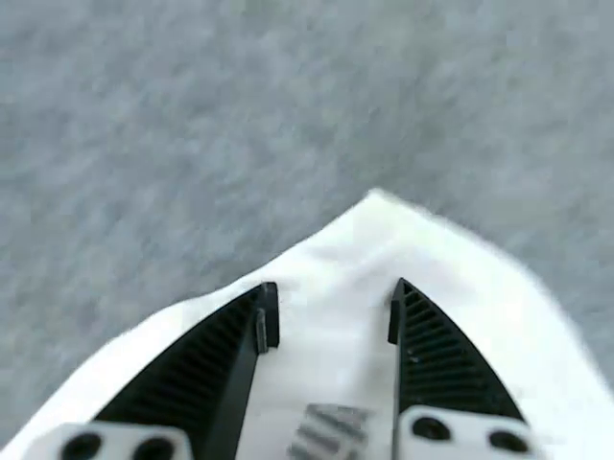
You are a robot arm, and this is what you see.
Point column 609, row 363 closer than point column 462, row 357? (Y/N)
N

How far apart, point to point, are point column 200, row 369 and point column 465, row 446? Measure in millimetres.
53 mm

depth from camera for point column 132, row 402
Measure in millimetres.
83 mm

Find out if point column 200, row 369 is farther than 200 mm from the camera
(Y/N)
N

Which of the two, point column 213, row 327 or point column 465, row 446, is further from the camera?
point column 213, row 327

What's the distance from my viewpoint to point column 450, row 400? Measure in millimetres.
84 mm

